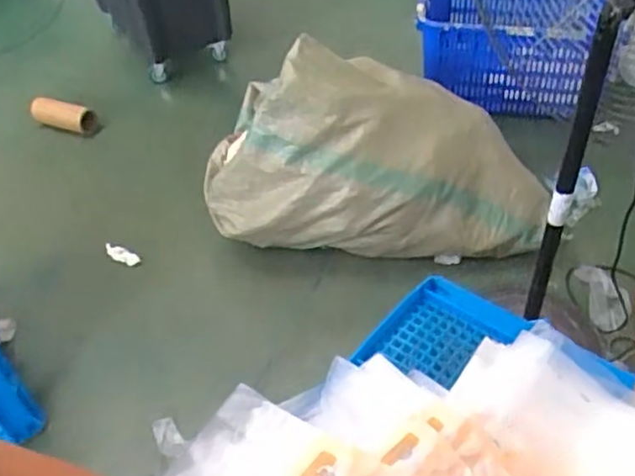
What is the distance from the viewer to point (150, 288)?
6.248 ft

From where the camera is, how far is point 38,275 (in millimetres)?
1891

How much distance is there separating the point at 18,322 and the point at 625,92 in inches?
80.70

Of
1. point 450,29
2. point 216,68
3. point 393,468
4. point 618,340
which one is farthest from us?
point 216,68

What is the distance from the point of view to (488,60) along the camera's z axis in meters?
2.22

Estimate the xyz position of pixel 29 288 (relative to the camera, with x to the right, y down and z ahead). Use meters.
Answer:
(-0.784, 0.137, 1.880)

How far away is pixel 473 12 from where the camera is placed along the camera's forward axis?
2.51 meters

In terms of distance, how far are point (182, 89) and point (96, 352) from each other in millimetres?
1129

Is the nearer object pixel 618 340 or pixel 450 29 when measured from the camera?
pixel 618 340

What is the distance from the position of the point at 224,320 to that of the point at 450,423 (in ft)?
4.14

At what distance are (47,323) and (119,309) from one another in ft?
0.61

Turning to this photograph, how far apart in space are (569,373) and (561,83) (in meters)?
1.79

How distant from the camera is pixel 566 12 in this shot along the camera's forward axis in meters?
2.18

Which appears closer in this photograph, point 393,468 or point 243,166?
point 393,468

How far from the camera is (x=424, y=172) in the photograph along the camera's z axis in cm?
172.1

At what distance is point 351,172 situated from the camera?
5.535ft

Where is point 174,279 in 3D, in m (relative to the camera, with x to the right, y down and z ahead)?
(-0.398, 0.117, 1.899)

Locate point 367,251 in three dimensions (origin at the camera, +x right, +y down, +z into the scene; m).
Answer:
(0.136, 0.036, 1.816)

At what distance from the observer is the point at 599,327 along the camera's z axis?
1629 mm

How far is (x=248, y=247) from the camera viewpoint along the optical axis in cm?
190.5

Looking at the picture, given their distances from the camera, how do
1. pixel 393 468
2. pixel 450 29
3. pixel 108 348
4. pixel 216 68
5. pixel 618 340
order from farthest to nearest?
pixel 216 68 → pixel 450 29 → pixel 108 348 → pixel 618 340 → pixel 393 468

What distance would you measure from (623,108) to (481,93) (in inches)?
19.56
